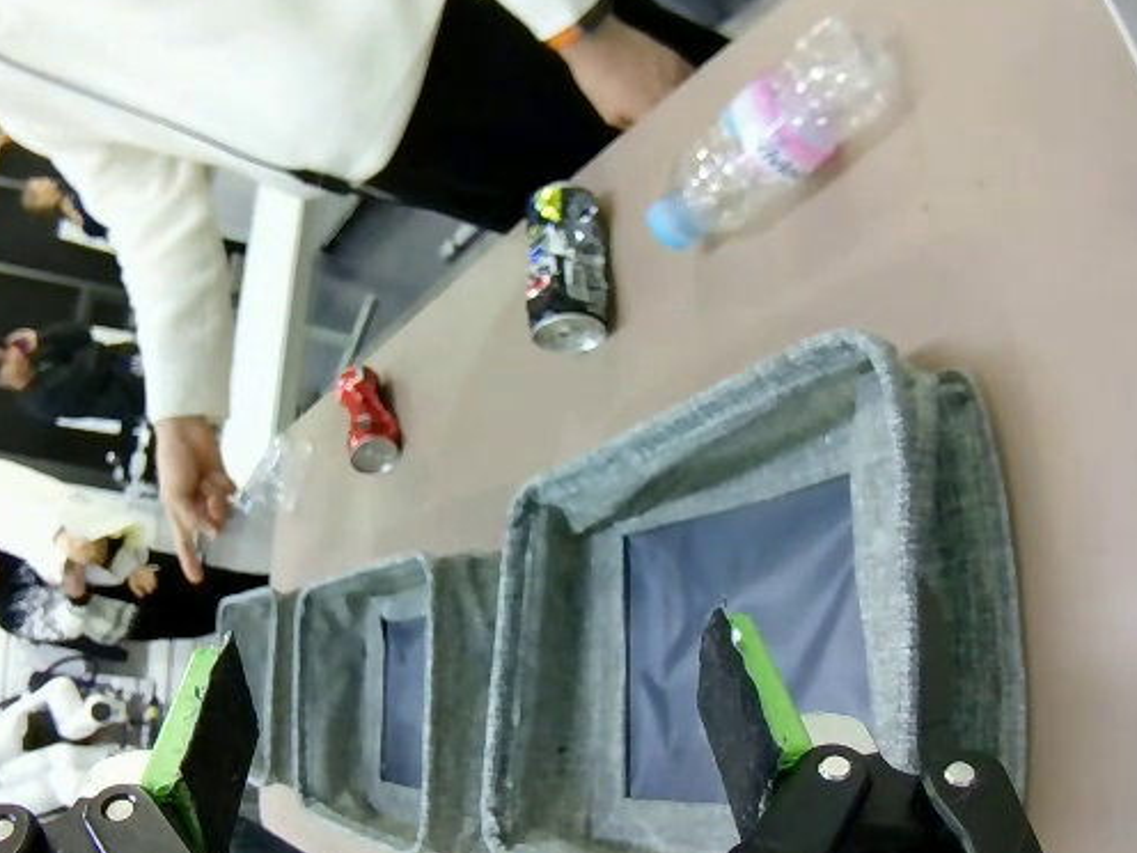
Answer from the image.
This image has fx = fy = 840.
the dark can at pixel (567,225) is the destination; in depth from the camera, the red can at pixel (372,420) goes closer
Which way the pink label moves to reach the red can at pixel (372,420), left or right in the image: left.
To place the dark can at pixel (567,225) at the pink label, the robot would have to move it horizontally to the right in the image.
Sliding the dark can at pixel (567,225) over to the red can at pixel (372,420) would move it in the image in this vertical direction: down.
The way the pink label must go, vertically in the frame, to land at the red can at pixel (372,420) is down.
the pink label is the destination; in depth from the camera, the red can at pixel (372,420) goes closer
